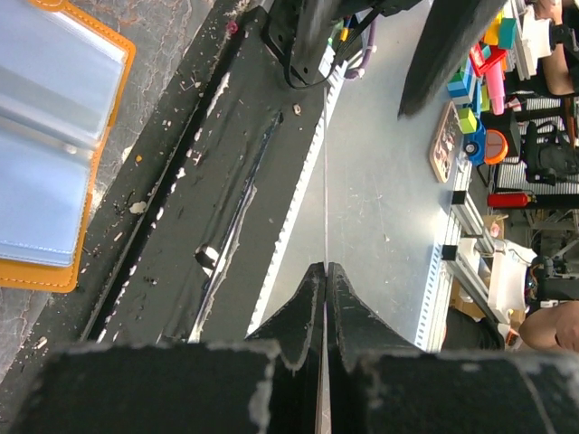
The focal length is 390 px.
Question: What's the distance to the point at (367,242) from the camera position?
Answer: 48 cm or so.

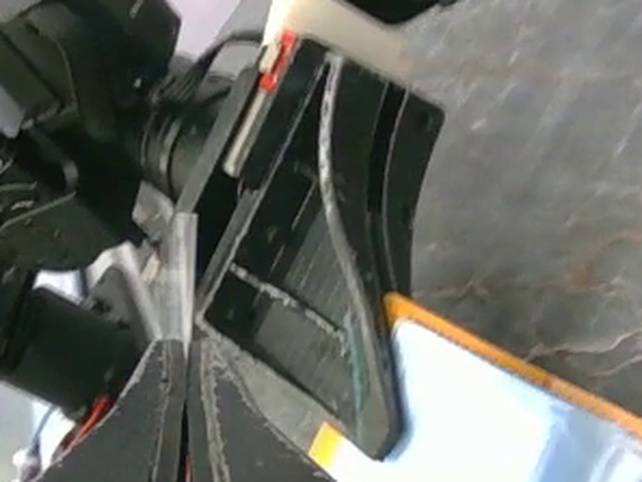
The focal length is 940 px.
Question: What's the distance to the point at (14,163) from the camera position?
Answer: 37 cm or so.

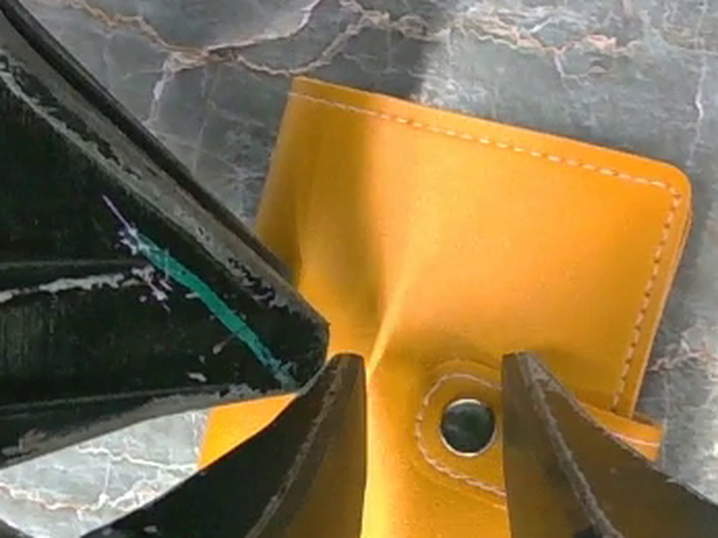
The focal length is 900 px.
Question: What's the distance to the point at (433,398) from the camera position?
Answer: 16 cm or so.

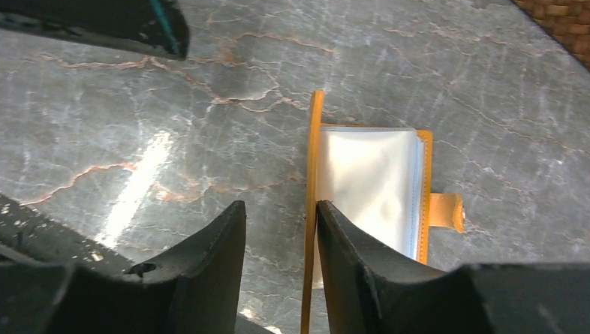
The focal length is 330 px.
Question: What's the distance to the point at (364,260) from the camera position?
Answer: 8 cm or so.

